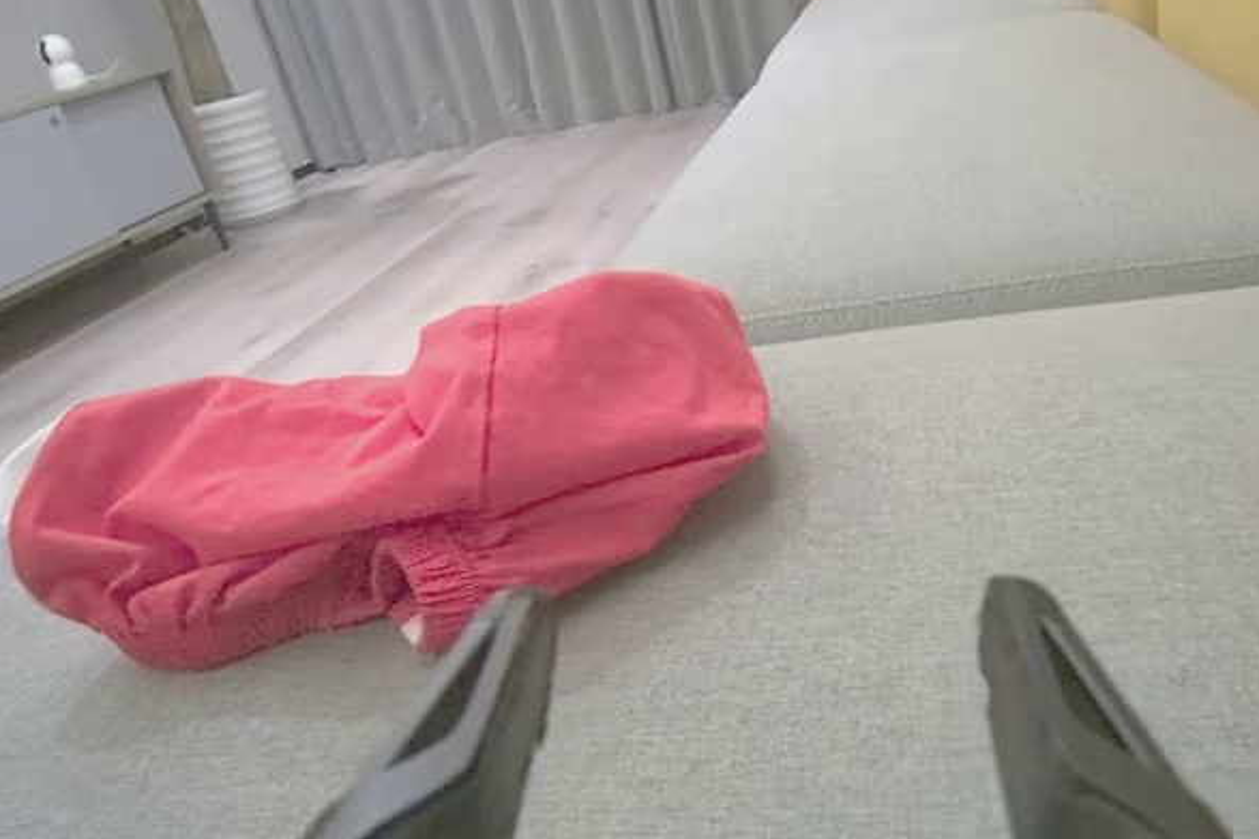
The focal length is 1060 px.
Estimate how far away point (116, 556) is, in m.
0.320
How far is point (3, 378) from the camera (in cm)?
226.2
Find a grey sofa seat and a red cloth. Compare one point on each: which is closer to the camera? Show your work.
Grey sofa seat: at (976, 159), depth ≈ 78.1 cm
Red cloth: at (252, 513), depth ≈ 31.0 cm
Comparison: 31.0 < 78.1
Closer: red cloth
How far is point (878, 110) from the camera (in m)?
1.005
